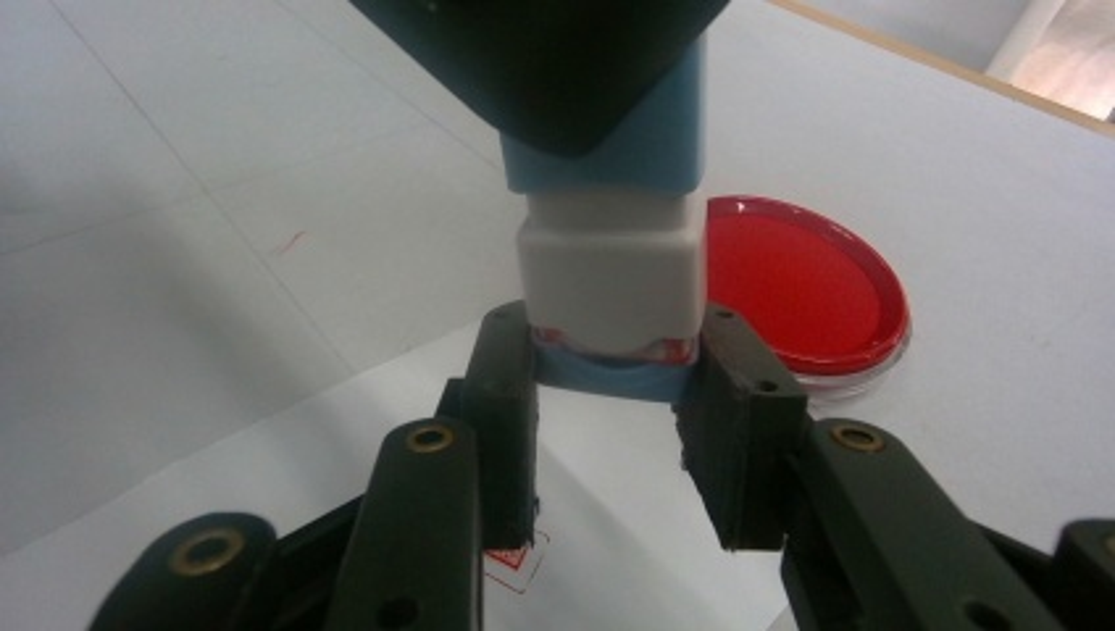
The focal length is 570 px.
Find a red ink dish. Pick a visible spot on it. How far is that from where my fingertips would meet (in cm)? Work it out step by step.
Where the fingertips would meet: at (601, 348), depth ≈ 11.2 cm
Red ink dish: at (800, 274), depth ≈ 17.7 cm
Ahead = object depth − fingertip depth = 17.7 − 11.2 = 6.5 cm
Right of the fingertips ≈ 6.7 cm
Down from the fingertips ≈ -1.9 cm
Straight-line distance = √(ahead² + right² + down²) = √(6.5² + 6.7² + (-1.9)²) = 9.5 cm
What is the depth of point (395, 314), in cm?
16.4
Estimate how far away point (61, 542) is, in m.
0.113
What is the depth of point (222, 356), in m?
0.147
